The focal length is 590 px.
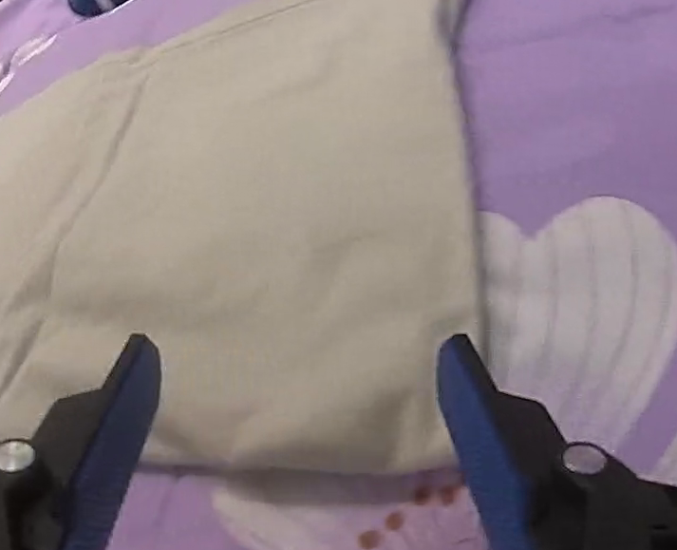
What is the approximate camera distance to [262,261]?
224mm

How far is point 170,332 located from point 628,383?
0.166 m

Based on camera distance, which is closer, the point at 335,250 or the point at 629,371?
the point at 629,371

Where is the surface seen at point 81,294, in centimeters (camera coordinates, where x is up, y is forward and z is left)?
(-1.2, 26.1, 12.3)

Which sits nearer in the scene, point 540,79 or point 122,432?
point 122,432

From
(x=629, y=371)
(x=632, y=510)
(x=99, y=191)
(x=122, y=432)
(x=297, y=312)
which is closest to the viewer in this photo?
(x=632, y=510)

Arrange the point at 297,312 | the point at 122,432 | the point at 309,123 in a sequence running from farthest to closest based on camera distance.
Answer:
the point at 309,123
the point at 297,312
the point at 122,432

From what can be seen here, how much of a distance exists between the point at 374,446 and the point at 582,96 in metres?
0.145

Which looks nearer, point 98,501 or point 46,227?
point 98,501

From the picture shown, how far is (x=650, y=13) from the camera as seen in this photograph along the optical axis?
0.657 ft

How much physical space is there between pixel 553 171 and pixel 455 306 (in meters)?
0.060

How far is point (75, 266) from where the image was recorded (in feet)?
0.906

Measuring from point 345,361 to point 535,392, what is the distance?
60 millimetres

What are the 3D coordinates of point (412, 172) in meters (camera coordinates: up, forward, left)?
(0.038, 0.213, -0.028)

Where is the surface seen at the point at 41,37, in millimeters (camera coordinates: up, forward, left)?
(325, 693, 418)

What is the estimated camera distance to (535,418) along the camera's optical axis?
0.092 m

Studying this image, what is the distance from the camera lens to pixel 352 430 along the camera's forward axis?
17.1 cm

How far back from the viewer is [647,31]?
0.197 m

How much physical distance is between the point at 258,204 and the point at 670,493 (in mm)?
199

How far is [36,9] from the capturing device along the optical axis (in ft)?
2.418

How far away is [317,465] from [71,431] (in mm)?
99

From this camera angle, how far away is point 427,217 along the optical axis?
0.656 ft

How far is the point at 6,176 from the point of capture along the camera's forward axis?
371 mm
